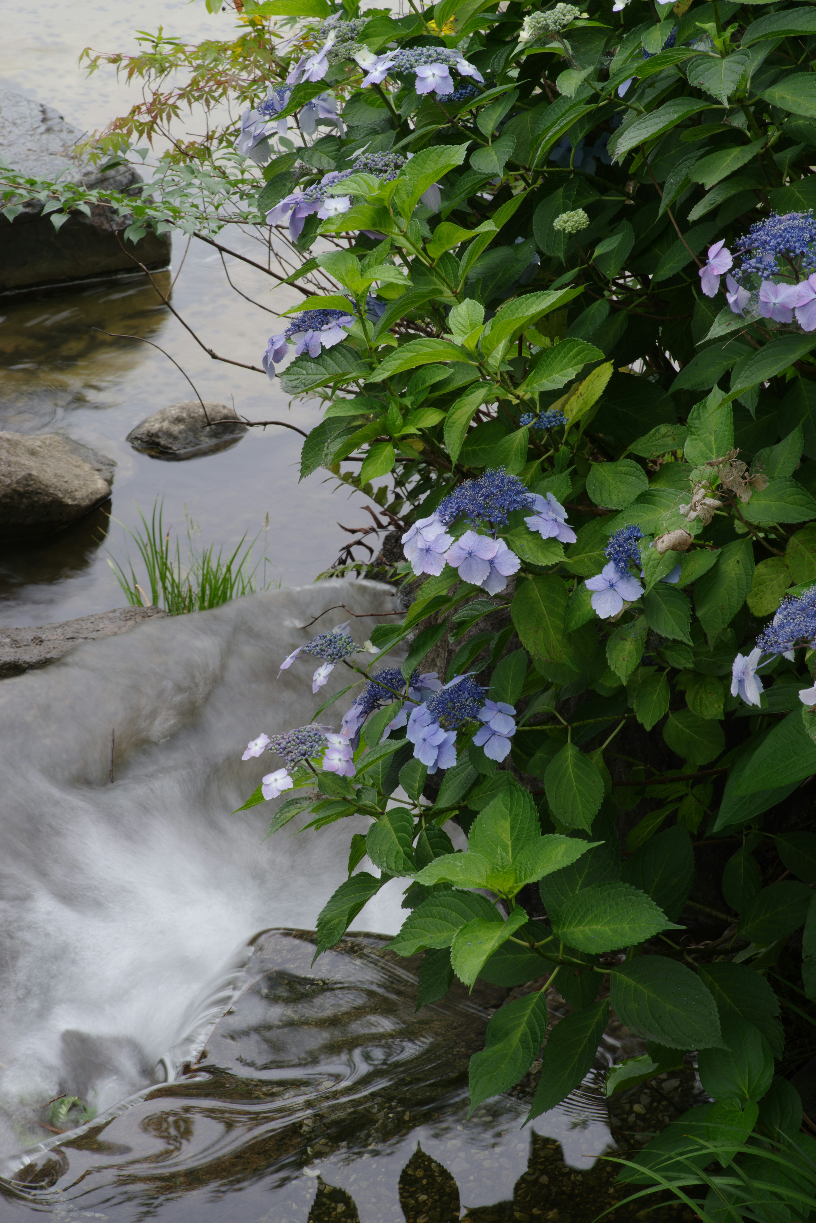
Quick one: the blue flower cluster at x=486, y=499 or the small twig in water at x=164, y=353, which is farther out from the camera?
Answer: small twig in water
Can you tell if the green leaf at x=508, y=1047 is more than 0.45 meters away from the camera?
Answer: yes
